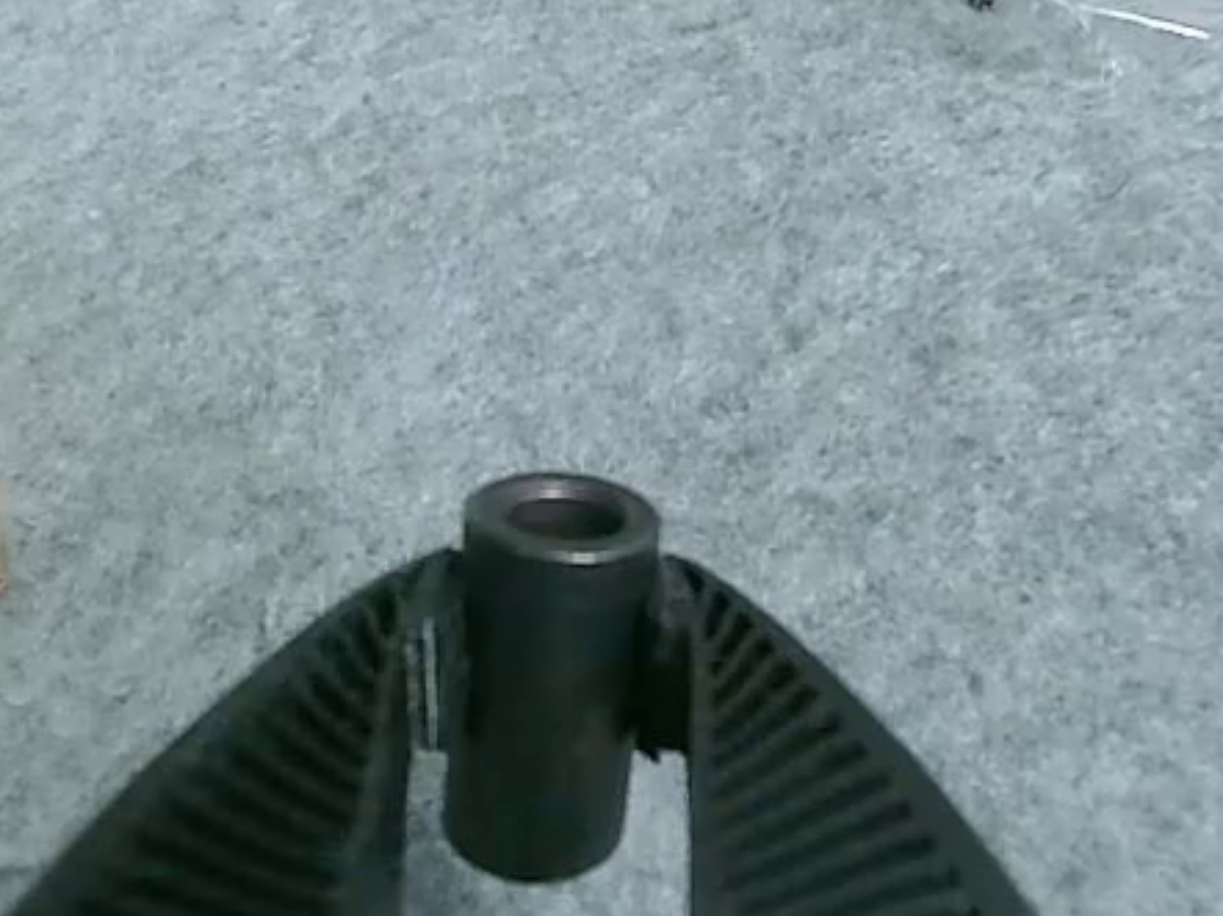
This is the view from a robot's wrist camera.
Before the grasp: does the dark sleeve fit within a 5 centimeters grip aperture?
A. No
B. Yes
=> B. Yes
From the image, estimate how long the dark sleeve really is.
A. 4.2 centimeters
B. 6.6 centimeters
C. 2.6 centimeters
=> A. 4.2 centimeters
